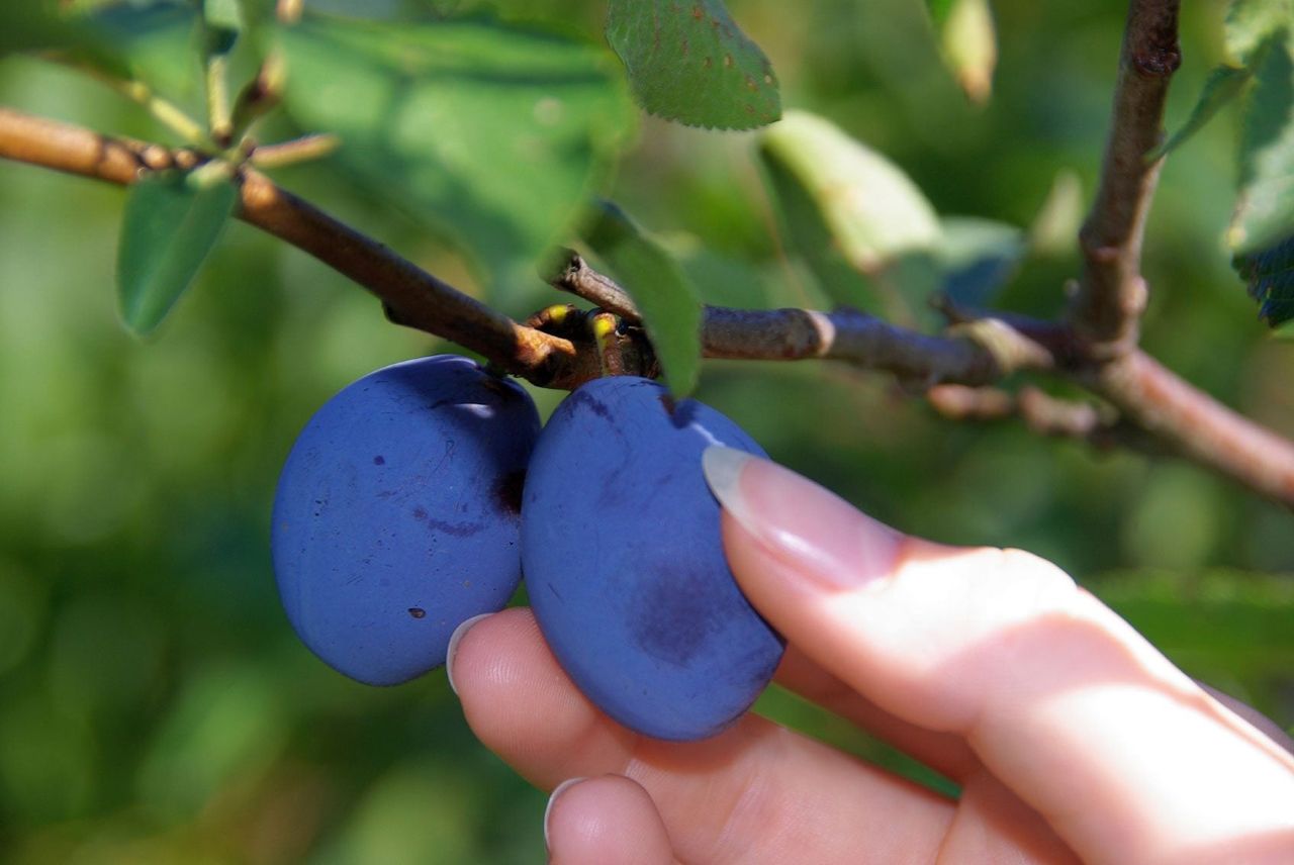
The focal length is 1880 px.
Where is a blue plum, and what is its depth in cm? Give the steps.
Position in the image: (641, 563)
Edges: (591, 382), (687, 739)
Span in the image = √((687 − 591)² + (739 − 382)²) = 370 px
Physical span ≈ 3.4 cm
Distance = focal length × physical span / span in the image = 1880 × 3.4 / 370 = 17.3 cm
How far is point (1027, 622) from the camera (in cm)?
18.1
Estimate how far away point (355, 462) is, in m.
0.18
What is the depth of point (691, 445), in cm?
17.4
